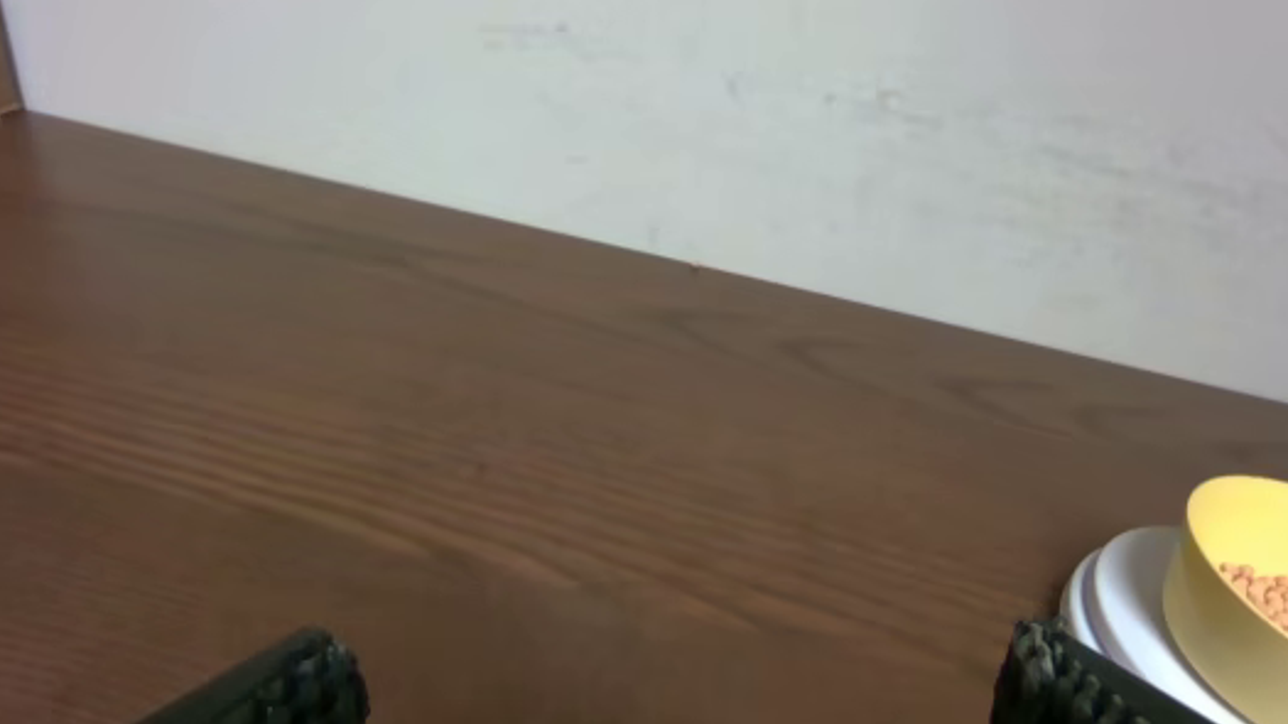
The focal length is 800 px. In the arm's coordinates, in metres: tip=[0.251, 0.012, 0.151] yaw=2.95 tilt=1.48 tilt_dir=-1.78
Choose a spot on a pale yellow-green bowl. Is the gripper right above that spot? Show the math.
Pale yellow-green bowl: pixel (1264, 521)
Where the gripper would land: below the picture
Gap right in the picture ≈ 0.272 m
Gap up in the picture ≈ 0.198 m
Picture right, in the arm's axes = (cos(yaw), sin(yaw)) = (cos(2.95), sin(2.95)) = (-0.982, 0.190)
Picture up, in the arm's axes = (-sin(yaw), cos(yaw)) = (-0.190, -0.982)
Move = gap right × picture right + gap up × picture up = 0.272 × (-0.982, 0.190) + 0.198 × (-0.190, -0.982) = (-0.305, -0.143) m
Goal = tip + move = (0.251, 0.012) + (-0.305, -0.143) = (-0.054, -0.131) m
Distance to move = √((-0.305)² + (-0.143)²) = 0.337 m
Lined up (within 0.02 m)? 0.337 ≥ 0.02, so no
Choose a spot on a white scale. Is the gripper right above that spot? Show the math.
White scale: pixel (1112, 607)
Where the gripper would land: below the picture
Gap right in the picture ≈ 0.202 m
Gap up in the picture ≈ 0.167 m
Picture right, in the arm's axes = (cos(yaw), sin(yaw)) = (cos(2.95), sin(2.95)) = (-0.982, 0.190)
Picture up, in the arm's axes = (-sin(yaw), cos(yaw)) = (-0.190, -0.982)
Move = gap right × picture right + gap up × picture up = 0.202 × (-0.982, 0.190) + 0.167 × (-0.190, -0.982) = (-0.230, -0.126) m
Goal = tip + move = (0.251, 0.012) + (-0.230, -0.126) = (0.021, -0.114) m
Distance to move = √((-0.230)² + (-0.126)²) = 0.262 m
Lined up (within 0.02 m)? 0.262 ≥ 0.02, so no
